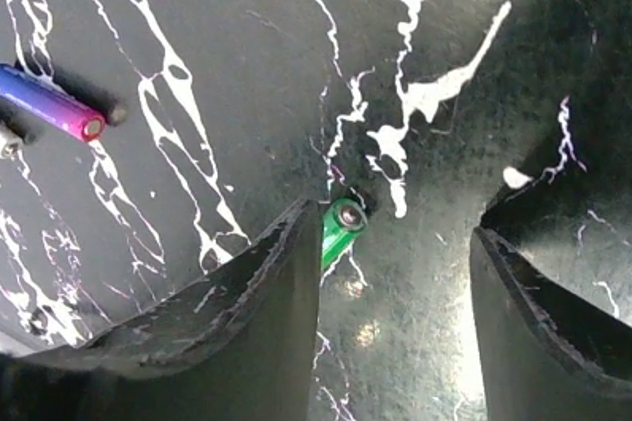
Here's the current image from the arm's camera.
Left/right offset of the green-yellow battery at (x=346, y=216) with respect to the end effector?
Answer:
Left 0.012 metres
my fingertips and the purple battery at (x=29, y=92), less than 0.2 metres apart?
Answer:
Yes
How far should the end effector advance along its axis to be level with the green-yellow battery at (x=346, y=216)?
Answer:
0.013 metres
